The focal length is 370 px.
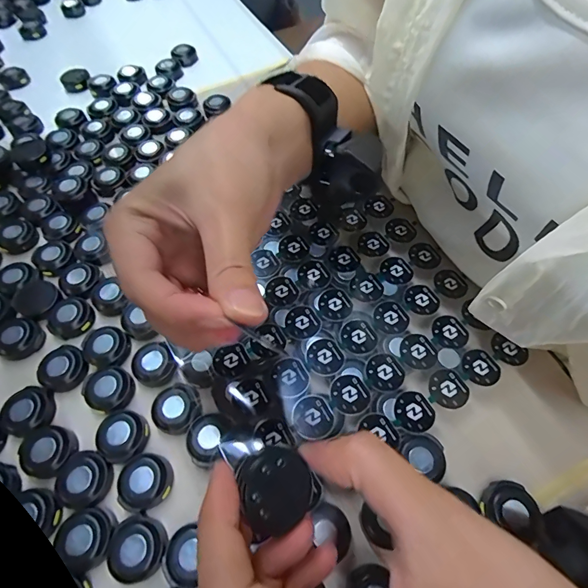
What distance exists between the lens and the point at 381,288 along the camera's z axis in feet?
0.890

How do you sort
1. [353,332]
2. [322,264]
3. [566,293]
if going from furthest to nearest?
[322,264] → [353,332] → [566,293]

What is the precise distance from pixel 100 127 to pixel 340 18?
9.79 inches

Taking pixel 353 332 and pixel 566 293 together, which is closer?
pixel 566 293

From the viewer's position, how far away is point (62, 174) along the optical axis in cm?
34.1

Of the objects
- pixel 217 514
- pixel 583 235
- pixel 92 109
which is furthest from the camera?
pixel 92 109

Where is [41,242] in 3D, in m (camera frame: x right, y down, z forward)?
(-0.209, -0.043, 0.310)

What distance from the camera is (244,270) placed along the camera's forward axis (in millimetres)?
147

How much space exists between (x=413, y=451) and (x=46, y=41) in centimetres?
60.7

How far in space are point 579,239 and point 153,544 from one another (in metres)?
0.250

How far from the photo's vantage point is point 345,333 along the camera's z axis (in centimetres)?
25.6

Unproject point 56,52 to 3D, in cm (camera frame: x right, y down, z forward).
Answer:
(-29.5, -30.0, 46.4)

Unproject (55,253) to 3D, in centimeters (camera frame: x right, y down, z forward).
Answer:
(-18.8, -3.2, 29.4)

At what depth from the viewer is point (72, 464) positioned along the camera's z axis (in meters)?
0.223

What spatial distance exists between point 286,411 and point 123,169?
0.873 ft

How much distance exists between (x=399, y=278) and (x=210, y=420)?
164mm

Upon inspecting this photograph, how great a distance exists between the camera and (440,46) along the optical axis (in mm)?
177

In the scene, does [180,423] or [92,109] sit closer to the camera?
[180,423]

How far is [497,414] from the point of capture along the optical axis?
23.3 cm

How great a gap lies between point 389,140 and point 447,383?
161 millimetres

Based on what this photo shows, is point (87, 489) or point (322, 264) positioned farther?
point (322, 264)

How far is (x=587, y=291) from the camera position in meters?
0.169

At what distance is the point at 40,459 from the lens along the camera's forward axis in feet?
0.725
